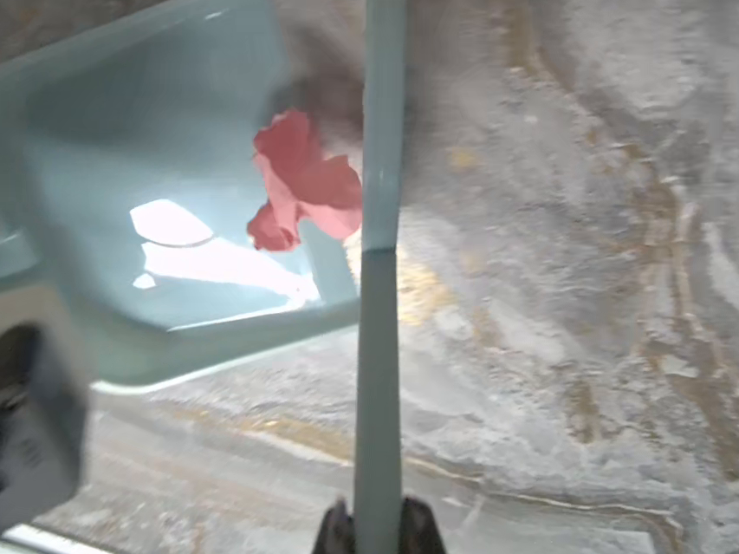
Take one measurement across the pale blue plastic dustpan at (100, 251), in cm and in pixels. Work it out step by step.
True size ≈ 13.3 cm
Endpoints: (39, 50), (142, 388)
Size in the image = √((142 − 39)² + (388 − 50)²) = 353 px
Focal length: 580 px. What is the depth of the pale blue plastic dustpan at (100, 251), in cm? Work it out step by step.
Distance from the camera = focal length × true size / size in the image = 580 × 13.3 / 353 = 21.9 cm
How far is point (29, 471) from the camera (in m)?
0.121
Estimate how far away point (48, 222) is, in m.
0.232
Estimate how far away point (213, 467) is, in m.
0.274
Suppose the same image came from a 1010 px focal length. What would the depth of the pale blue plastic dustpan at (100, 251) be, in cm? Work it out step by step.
Distance from the camera = focal length × true size / size in the image = 1010 × 13.3 / 353 = 38.1 cm
